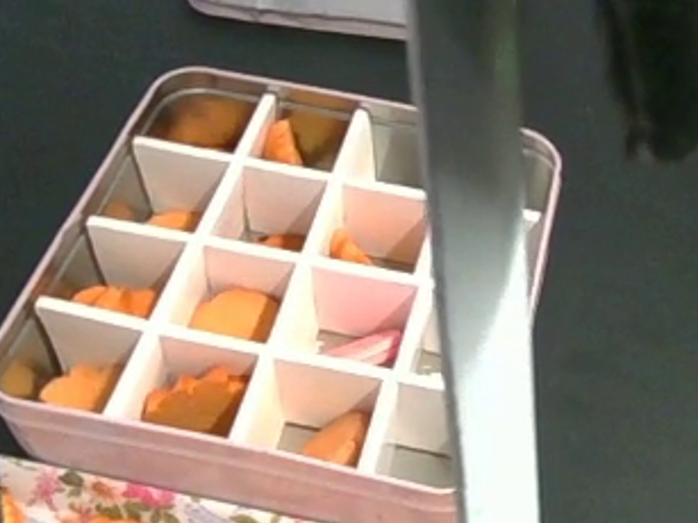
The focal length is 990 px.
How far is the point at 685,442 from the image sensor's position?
390 millimetres

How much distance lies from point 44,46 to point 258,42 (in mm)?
110

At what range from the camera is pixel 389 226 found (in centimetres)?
42.1

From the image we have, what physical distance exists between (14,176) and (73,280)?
0.11 m

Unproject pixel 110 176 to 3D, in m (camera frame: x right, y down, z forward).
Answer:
(-0.095, -0.034, 0.432)

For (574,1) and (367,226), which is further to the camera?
(574,1)

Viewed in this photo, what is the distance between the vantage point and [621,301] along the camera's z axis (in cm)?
43.9

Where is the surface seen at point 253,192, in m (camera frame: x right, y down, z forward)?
(-0.038, -0.029, 0.435)

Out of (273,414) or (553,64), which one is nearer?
(273,414)

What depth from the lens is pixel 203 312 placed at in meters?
0.41

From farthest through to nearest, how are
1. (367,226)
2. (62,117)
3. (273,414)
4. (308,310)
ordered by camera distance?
(62,117) > (367,226) > (308,310) > (273,414)

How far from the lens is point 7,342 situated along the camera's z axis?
0.38m

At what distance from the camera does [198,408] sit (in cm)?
37.0

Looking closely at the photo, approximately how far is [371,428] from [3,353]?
13.6 cm

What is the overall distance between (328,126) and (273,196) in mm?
49

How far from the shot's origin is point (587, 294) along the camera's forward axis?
44.3cm

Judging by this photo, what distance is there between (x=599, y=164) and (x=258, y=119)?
172 mm

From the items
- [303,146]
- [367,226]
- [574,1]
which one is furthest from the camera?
[574,1]

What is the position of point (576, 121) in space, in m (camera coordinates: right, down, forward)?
(0.121, -0.074, 0.518)

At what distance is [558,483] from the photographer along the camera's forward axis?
1.252 ft

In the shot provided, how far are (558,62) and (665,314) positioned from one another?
0.18m

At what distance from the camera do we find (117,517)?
1.241 feet
